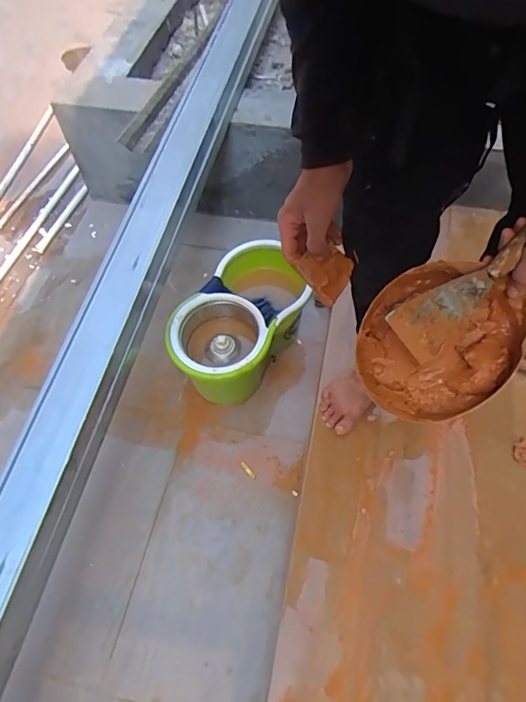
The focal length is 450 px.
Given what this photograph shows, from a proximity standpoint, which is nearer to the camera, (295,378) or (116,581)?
(116,581)

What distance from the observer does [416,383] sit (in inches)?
21.12

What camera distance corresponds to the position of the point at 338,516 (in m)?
0.96

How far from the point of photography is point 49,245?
1.79m

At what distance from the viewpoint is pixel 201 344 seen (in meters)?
1.18

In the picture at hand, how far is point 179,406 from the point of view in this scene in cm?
122.6

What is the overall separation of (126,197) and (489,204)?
122.6 cm

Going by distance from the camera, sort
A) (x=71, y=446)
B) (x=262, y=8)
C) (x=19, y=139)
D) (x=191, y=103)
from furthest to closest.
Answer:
1. (x=19, y=139)
2. (x=262, y=8)
3. (x=191, y=103)
4. (x=71, y=446)

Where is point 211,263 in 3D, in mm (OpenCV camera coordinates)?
(-175, -298, 1527)

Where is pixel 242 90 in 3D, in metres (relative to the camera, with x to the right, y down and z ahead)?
(-0.062, -0.800, 1.386)

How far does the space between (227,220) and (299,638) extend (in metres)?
1.25

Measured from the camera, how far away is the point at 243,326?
4.155 ft

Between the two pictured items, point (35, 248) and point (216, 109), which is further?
point (35, 248)

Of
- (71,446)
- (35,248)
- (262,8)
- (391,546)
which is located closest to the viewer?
(71,446)

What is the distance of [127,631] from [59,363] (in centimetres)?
61.7

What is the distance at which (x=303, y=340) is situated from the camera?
1.36 m

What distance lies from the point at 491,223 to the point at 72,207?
158.6 centimetres

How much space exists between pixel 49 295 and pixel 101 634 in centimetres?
100.8

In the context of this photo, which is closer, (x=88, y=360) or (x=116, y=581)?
(x=88, y=360)

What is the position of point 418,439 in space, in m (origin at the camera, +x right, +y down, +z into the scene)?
(0.353, 0.200, 1.020)

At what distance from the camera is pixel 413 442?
3.346ft

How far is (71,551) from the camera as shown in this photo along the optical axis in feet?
3.35

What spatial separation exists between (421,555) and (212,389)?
65.2 cm
